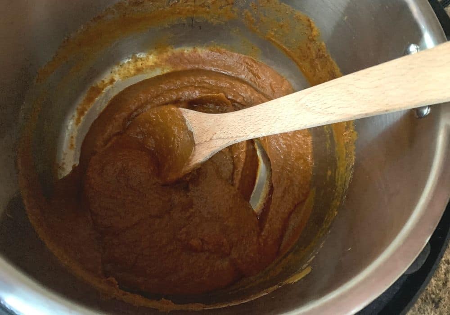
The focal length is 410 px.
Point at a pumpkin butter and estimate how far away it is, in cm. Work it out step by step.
Position in the image: (197, 201)
Edges: (140, 289), (246, 57)
Size in pixels = sqrt((246 - 140)^2 + (289 - 57)^2) = 255 px
Real size ≈ 18.0 cm
Distance from the camera = focal length * real size / size in pixels = 410 * 18.0 / 255 = 28.9 cm
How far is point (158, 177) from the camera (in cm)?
29.2
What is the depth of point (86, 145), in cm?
31.8
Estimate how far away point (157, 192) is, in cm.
28.7
